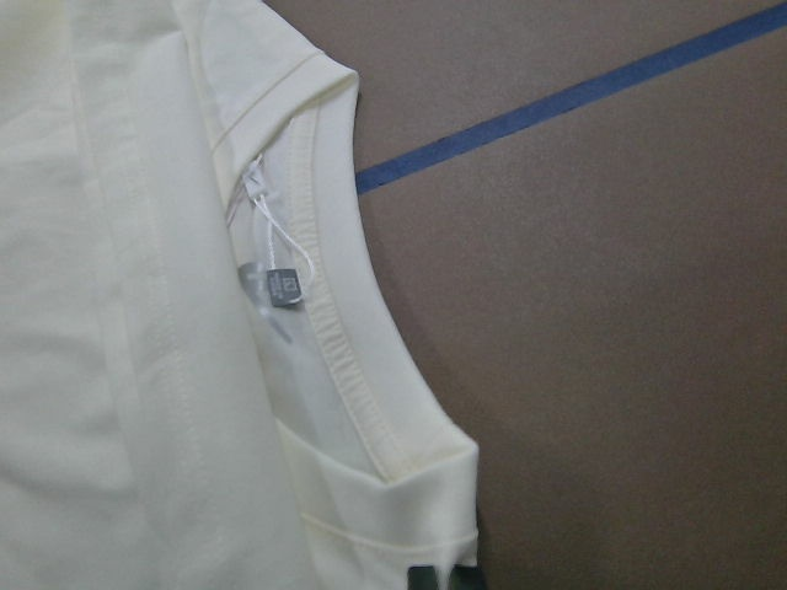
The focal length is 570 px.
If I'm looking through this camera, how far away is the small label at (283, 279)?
21 cm or so.

